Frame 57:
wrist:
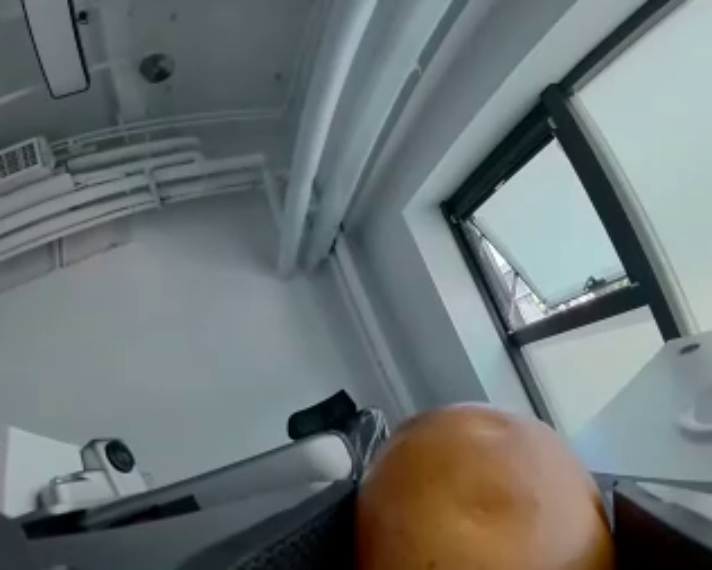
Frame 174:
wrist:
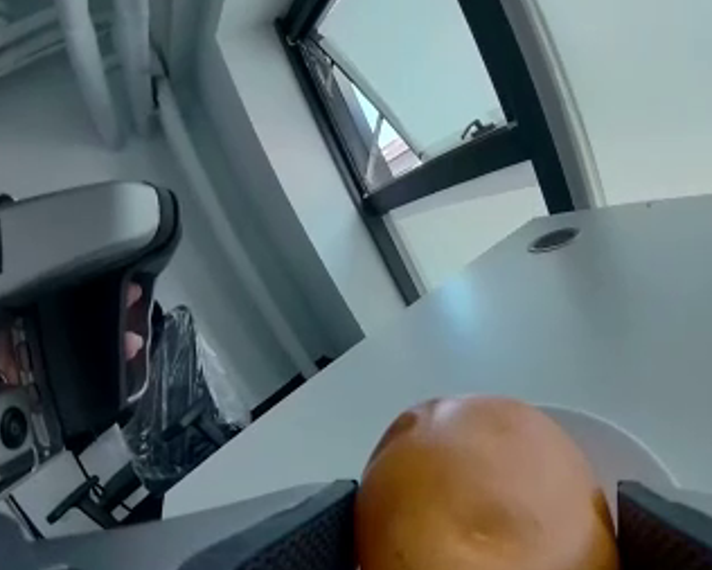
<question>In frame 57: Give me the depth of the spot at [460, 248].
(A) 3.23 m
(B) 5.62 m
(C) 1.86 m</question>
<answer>(C)</answer>
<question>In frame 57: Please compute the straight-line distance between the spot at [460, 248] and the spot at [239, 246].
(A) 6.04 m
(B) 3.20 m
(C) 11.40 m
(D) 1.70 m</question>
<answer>(D)</answer>
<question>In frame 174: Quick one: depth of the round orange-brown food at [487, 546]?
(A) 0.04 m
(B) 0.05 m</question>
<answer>(B)</answer>
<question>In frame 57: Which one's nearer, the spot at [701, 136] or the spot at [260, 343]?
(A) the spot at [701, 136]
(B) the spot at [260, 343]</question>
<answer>(A)</answer>
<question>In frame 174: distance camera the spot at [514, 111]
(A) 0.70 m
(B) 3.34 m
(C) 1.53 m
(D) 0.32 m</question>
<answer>(A)</answer>
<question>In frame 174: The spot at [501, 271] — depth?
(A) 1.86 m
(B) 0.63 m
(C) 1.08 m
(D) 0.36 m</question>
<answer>(D)</answer>
